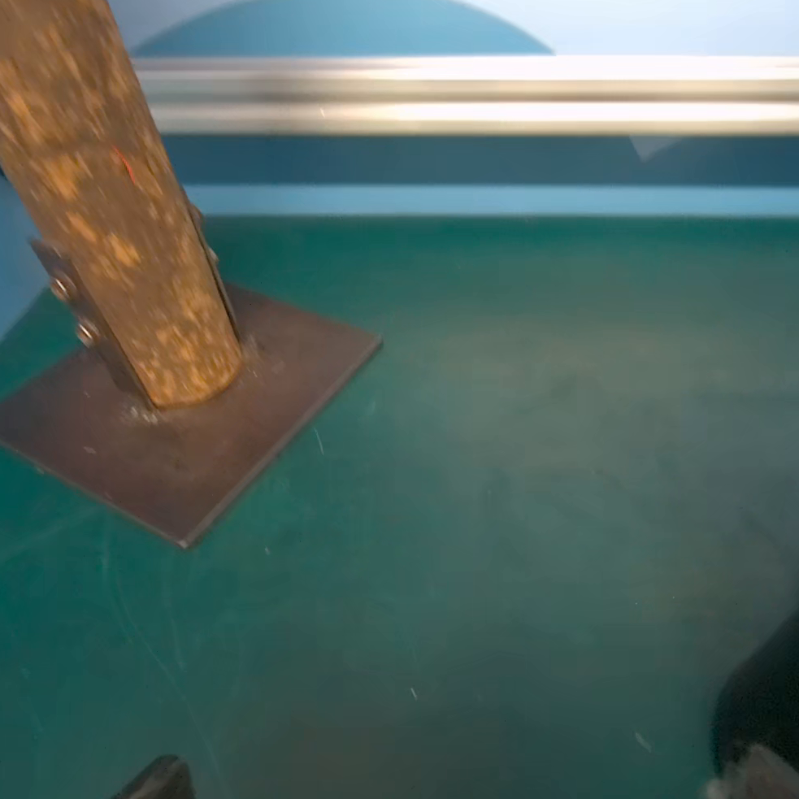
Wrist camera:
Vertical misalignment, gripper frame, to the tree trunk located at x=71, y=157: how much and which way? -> Up by 7.9 cm.
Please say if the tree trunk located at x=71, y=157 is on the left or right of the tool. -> Left.
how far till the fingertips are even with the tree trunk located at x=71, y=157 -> 13.2 cm.
